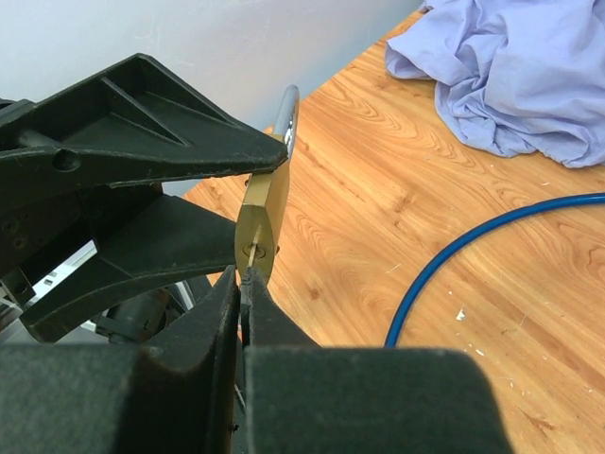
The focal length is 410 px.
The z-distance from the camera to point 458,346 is forty-four centimetres.
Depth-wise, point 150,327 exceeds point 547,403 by seven centimetres.
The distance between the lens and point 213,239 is twenty-one centimetres.
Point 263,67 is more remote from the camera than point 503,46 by twenty-one centimetres.
